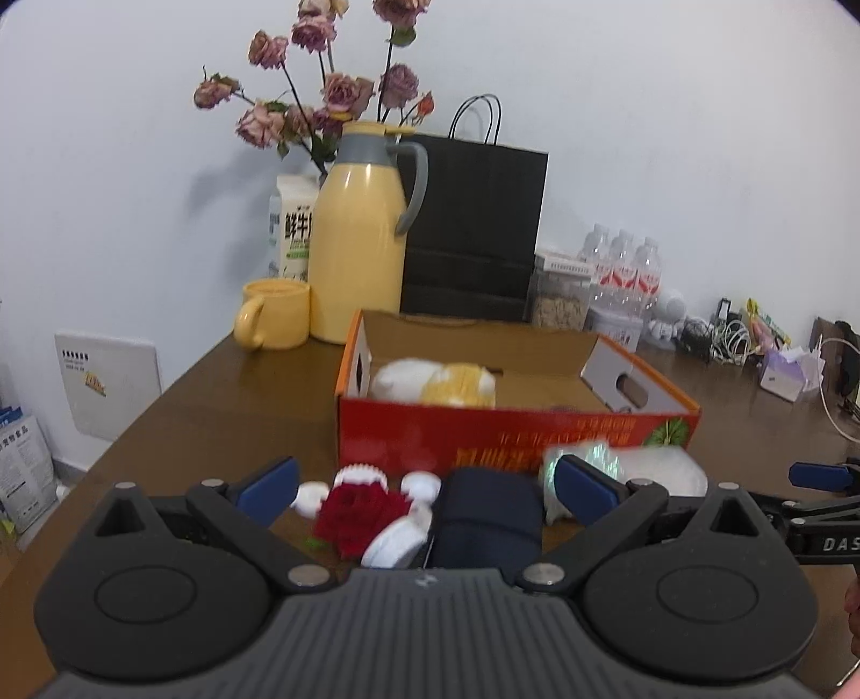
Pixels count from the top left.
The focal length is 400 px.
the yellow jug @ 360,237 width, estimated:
13.5 cm.
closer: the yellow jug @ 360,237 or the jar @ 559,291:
The yellow jug.
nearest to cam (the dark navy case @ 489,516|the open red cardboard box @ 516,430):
The dark navy case.
